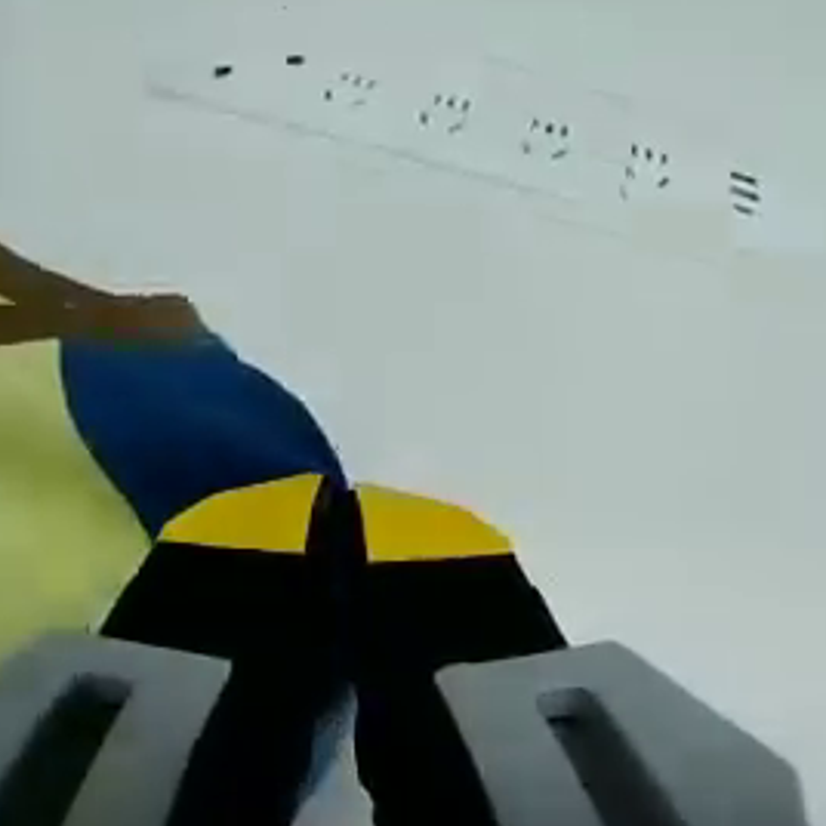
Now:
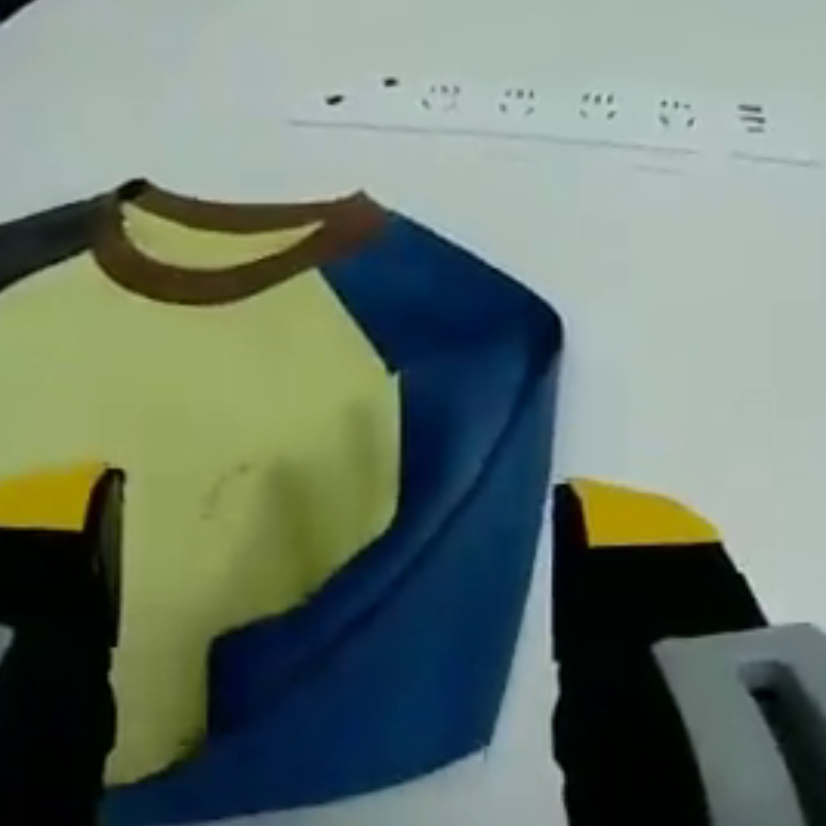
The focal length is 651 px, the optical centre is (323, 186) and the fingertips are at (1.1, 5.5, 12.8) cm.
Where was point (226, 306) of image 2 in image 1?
out of view
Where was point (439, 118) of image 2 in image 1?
[338, 118]
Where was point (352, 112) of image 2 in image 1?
[238, 91]
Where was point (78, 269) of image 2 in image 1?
out of view
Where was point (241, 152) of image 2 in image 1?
[101, 121]
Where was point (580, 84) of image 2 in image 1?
[533, 106]
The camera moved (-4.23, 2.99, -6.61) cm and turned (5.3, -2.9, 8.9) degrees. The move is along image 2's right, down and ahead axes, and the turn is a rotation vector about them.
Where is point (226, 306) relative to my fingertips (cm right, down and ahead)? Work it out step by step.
Same point in image 1: out of view, so can't triangulate
Estimated depth ~ 25.2 cm
Right of the camera ~ -3.8 cm
Down from the camera ~ 4.8 cm
Offset = (right, down, depth) - fingertips = (-3.8, 4.8, 25.2) - (1.1, 5.5, 12.8) = (-4.9, -0.7, 12.4) cm
Between the fingers? no
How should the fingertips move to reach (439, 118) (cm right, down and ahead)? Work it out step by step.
Same point in image 1: (338, 118)
Lens distortion: small
Corrected for the turn = (338, 118) rotated by (-5.3, 2.9, -8.9) degrees = (365, 174)
Shift in x = 365 - 439 = -74 px
Pixels from centre = 365 - 323 = 42 px
Depth = (focal length * move right - pixels from centre * move ahead) / shift = (651 * (-4.23) - 42 * (-6.61)) / (-74) = (-2753.73 - (-277.62)) / (-74) = -2476.11 / (-74) = 33.5 cm
Right of the camera = (x - centre x) * depth / focal length = (439 - 323) * 33.5 / 651 = 6.0 cm
Down from the camera = (y - centre y) * depth / focal length = (118 - 186) * 33.5 / 651 = -3.5 cm
Offset = (right, down, depth) - fingertips = (6.0, -3.5, 33.5) - (1.1, 5.5, 12.8) = (4.9, -9.0, 20.7) cm
Between the fingers? no
